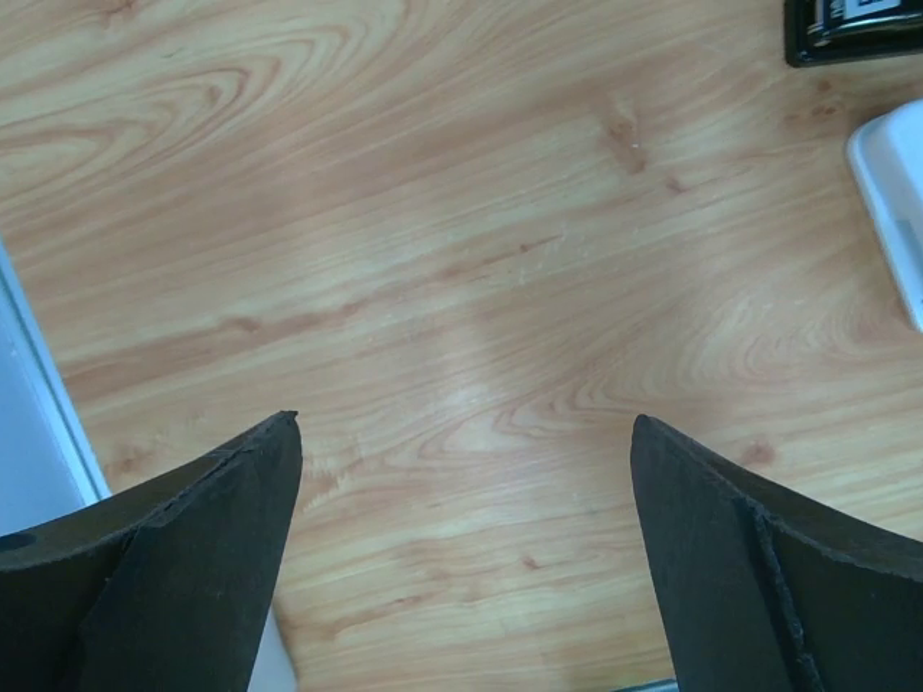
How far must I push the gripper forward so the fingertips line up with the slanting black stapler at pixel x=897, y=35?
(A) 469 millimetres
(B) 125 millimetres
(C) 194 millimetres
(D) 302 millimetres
C
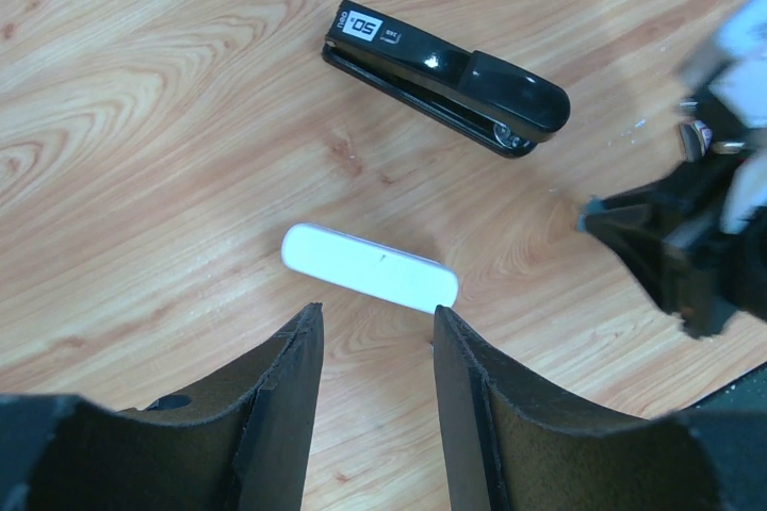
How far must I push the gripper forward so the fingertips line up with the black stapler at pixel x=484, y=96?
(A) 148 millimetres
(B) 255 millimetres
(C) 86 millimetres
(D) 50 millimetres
A
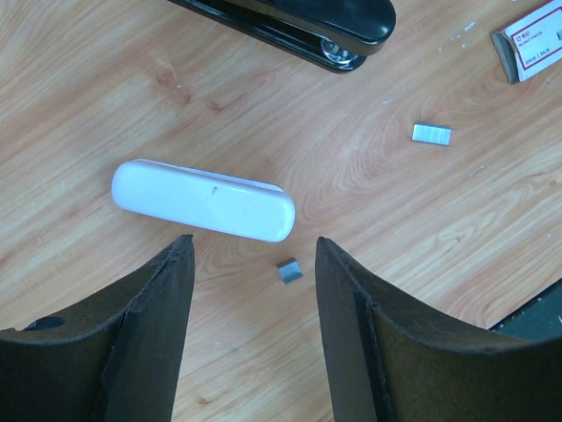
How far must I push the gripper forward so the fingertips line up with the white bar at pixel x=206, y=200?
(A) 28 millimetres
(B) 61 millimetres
B
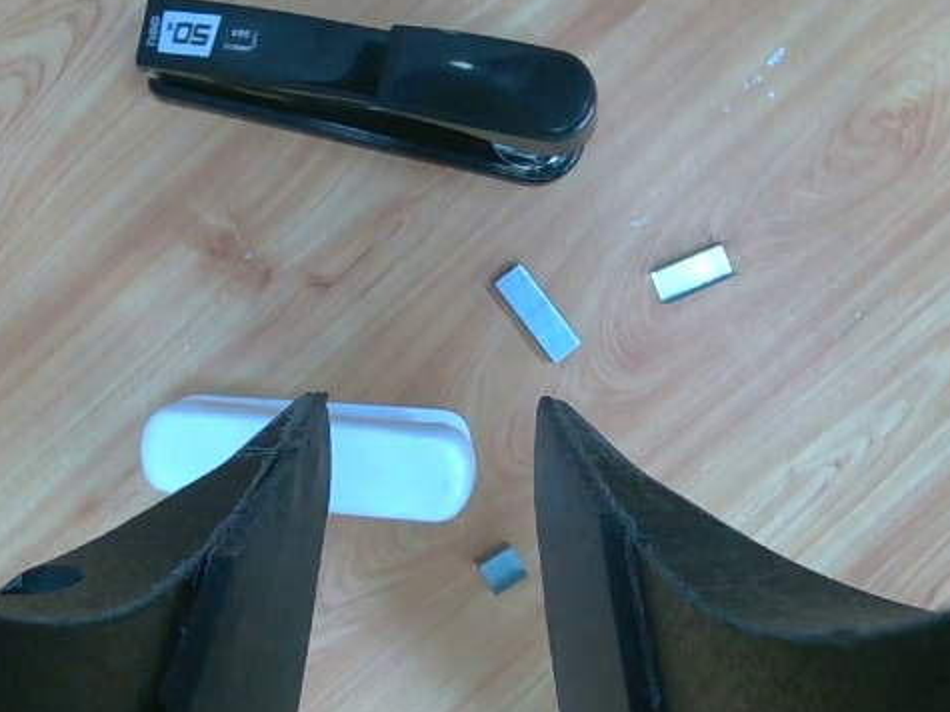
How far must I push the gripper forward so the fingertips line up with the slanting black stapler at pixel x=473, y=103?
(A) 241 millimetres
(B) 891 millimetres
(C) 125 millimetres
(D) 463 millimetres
C
